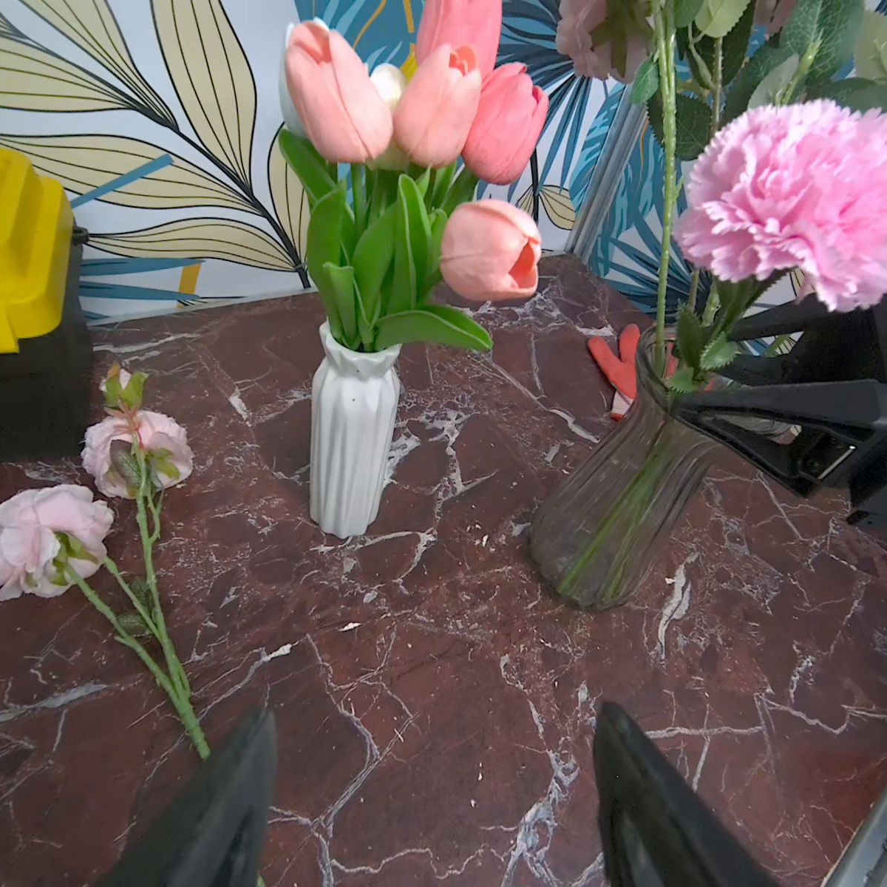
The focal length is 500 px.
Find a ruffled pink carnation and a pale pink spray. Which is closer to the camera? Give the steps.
Ruffled pink carnation: pixel (814, 200), depth ≈ 14.7 cm
Pale pink spray: pixel (45, 538), depth ≈ 32.6 cm
Comparison: 14.7 < 32.6
Answer: ruffled pink carnation
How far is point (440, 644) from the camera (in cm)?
38.8
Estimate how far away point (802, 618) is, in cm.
47.6
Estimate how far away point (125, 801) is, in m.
0.290
